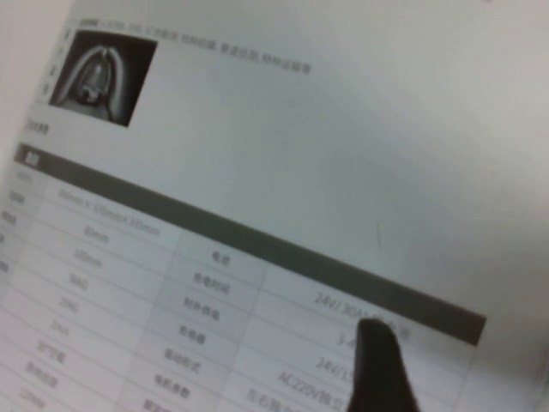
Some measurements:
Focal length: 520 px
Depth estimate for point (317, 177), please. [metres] 0.169 m
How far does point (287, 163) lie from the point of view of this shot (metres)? 0.173 m
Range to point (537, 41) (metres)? 0.157 m
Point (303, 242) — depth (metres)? 0.167 m
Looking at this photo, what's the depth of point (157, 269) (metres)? 0.182 m
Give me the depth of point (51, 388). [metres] 0.189 m
